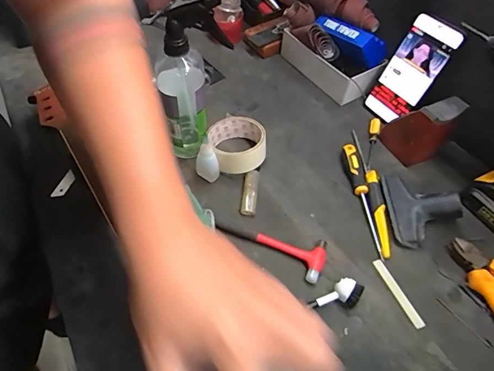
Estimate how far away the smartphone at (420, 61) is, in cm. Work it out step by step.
Edge pixels: (447, 22), (377, 117)
True span across the view ≈ 17.5 cm
Span in the image = √((447 − 377)² + (117 − 22)²) = 118 px
Focal length ≈ 370 px
Distance from the camera = focal length × true span ÷ span in the image = 370 × 17.5 ÷ 118 = 54.9 cm
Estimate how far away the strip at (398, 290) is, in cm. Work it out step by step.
Edge pixels: (375, 260), (421, 328)
True span across the view ≈ 9.5 cm
Span in the image = √((421 − 375)² + (328 − 260)²) = 82 px
Distance from the camera = focal length × true span ÷ span in the image = 370 × 9.5 ÷ 82 = 42.9 cm
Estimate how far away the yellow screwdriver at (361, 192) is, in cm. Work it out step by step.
Edge pixels: (347, 143), (379, 258)
True span across the view ≈ 16.0 cm
Span in the image = √((379 − 347)² + (258 − 143)²) = 119 px
Distance from the camera = focal length × true span ÷ span in the image = 370 × 16.0 ÷ 119 = 49.7 cm
